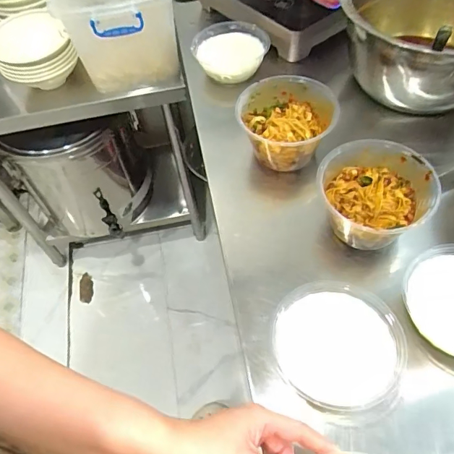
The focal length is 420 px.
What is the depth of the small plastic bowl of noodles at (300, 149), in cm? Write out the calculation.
Opposite edges: (234, 113), (339, 113)
Physical span ≈ 15.9 cm
Span in pixels = 339 − 234 = 105 px
Distance = focal length × physical span / span in pixels = 420 × 15.9 / 105 = 63.6 cm
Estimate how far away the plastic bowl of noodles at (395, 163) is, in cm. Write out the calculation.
Opposite edges: (318, 187), (441, 187)
Physical span ≈ 16.1 cm
Span in pixels = 441 − 318 = 123 px
Distance = focal length × physical span / span in pixels = 420 × 16.1 / 123 = 55.0 cm
